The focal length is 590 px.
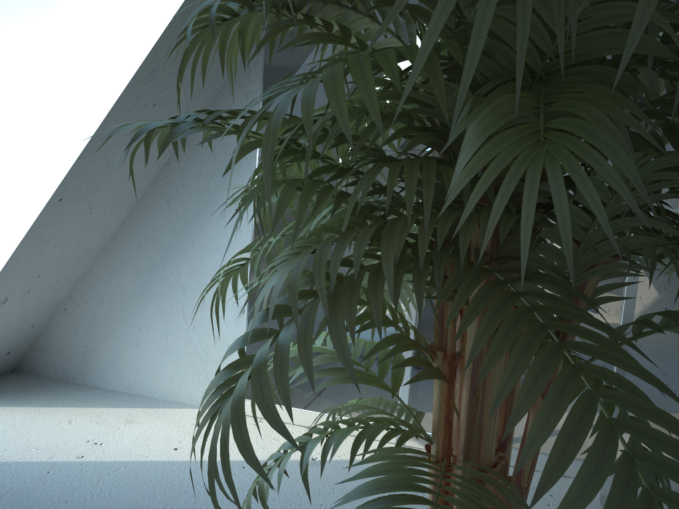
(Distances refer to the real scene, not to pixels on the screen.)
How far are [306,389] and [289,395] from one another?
1609 mm

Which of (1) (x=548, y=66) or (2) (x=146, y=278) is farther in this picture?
(2) (x=146, y=278)

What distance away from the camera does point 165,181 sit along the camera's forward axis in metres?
2.14

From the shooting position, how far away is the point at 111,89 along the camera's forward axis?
1.67 meters

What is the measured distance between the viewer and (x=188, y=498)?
5.04 feet

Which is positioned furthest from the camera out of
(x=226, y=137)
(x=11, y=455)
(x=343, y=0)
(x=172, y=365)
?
(x=172, y=365)

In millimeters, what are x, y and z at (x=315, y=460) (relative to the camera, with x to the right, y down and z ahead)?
(-72, 636, 1809)

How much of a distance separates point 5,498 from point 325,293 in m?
1.39

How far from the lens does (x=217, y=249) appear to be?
6.91ft

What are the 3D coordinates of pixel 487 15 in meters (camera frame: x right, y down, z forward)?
(0.08, -0.12, 0.30)

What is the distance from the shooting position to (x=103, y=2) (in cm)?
166

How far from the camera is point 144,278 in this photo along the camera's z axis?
2199mm

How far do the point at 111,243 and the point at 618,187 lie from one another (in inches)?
83.0

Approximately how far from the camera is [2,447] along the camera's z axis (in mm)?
1739

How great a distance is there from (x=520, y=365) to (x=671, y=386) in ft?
7.07

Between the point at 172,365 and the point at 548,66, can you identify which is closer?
the point at 548,66

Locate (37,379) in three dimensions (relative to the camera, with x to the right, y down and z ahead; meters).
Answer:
(-1.20, 0.49, 2.33)

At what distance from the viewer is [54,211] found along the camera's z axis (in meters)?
1.82

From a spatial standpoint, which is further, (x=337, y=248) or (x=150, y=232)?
(x=150, y=232)

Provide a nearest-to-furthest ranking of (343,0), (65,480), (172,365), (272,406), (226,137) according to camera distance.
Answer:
(272,406)
(343,0)
(65,480)
(226,137)
(172,365)

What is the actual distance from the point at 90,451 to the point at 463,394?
147 cm

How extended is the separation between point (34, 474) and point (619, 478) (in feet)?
5.37

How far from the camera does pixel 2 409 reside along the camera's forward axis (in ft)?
6.62
